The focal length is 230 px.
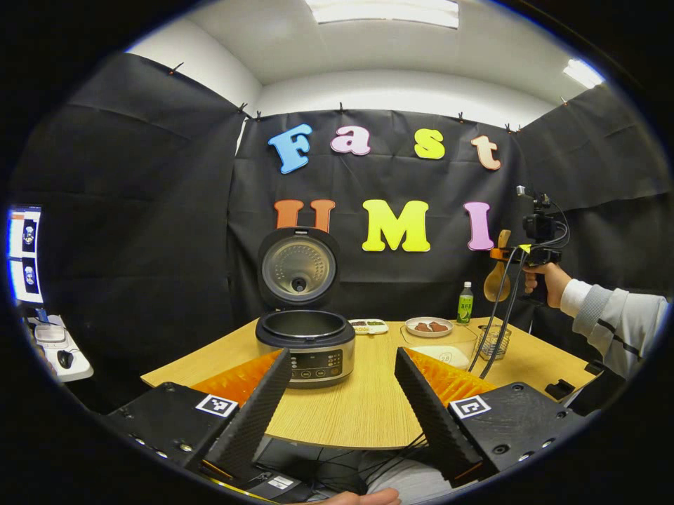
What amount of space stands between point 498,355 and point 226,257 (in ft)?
4.09

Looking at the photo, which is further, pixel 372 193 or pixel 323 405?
pixel 372 193

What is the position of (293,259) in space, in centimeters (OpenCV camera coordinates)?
(-11.0, 1.9, 56.2)

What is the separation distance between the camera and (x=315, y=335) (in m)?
0.39

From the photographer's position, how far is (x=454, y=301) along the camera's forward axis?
1012 millimetres

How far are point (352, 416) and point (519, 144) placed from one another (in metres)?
1.76

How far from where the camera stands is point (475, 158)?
3.296ft

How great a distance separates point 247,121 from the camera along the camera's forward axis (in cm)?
112.4

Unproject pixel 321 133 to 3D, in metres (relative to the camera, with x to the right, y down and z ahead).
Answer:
(-0.099, -0.770, 1.110)

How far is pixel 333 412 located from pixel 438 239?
98.4cm

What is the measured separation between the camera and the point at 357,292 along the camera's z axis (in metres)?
1.06

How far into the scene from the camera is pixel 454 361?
43.0cm

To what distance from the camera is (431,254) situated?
3.397 feet

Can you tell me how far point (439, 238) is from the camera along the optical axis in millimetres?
1035

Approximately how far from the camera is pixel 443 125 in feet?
3.40

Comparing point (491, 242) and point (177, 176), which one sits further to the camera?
point (491, 242)

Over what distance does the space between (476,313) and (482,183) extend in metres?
0.83

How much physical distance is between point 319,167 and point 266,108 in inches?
35.16

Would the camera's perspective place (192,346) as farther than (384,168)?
No

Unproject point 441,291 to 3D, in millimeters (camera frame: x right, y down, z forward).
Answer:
(525, 223, 1021)

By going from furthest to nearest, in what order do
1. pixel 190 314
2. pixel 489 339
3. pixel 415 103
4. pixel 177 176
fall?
pixel 415 103, pixel 190 314, pixel 177 176, pixel 489 339

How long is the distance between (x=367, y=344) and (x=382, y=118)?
4.292ft

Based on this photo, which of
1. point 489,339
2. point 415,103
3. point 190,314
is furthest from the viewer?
point 415,103
